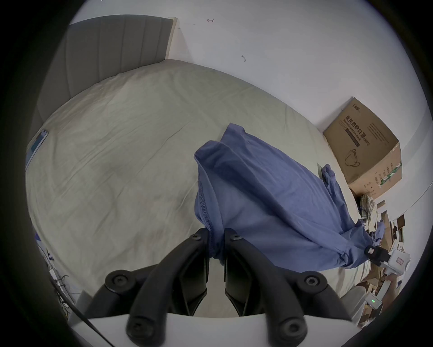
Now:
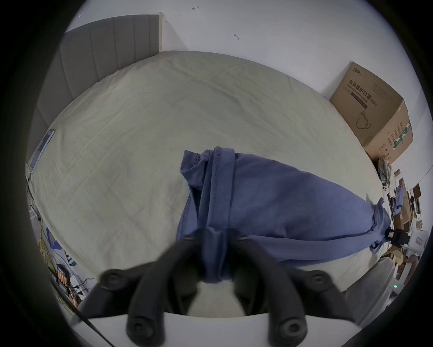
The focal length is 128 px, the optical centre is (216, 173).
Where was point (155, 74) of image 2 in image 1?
[152, 92]
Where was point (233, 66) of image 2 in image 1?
[233, 92]
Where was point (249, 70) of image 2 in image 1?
[247, 98]
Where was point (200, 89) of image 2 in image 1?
[192, 122]
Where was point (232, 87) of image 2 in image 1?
[225, 123]
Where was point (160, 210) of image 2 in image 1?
[142, 253]
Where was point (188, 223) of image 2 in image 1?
hidden
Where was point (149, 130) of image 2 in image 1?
[136, 171]
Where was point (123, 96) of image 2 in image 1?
[116, 116]
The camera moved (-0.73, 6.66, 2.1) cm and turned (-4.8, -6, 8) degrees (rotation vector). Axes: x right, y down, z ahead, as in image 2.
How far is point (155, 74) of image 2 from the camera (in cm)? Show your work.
In image 1: (152, 92)
Lens distortion: too large to triangulate
Depth by eye ≈ 31.3 cm
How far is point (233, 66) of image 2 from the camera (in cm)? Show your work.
In image 1: (233, 92)
Lens distortion: too large to triangulate
Depth by eye ≈ 45.7 cm
